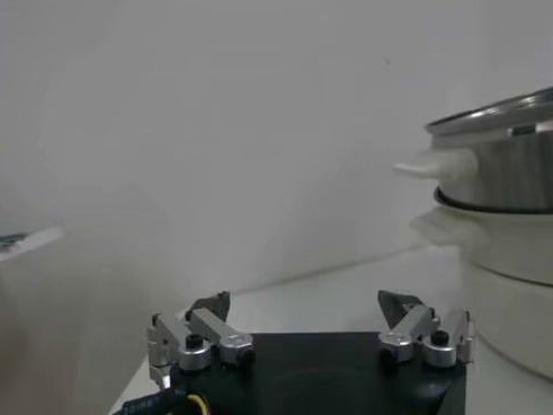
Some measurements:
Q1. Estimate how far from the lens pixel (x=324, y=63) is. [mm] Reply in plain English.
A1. I'd estimate 601 mm.

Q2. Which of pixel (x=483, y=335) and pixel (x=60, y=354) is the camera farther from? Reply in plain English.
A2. Looks like pixel (x=60, y=354).

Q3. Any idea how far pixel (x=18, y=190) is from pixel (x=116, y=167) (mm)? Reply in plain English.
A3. About 184 mm.

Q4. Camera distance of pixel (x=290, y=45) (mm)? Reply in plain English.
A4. 597 mm or so.

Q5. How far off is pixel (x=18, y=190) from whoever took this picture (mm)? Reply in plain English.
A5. The depth is 661 mm.

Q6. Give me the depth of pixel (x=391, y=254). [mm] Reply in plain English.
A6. Its depth is about 660 mm.

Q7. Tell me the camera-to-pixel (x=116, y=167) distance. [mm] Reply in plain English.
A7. Depth: 647 mm.

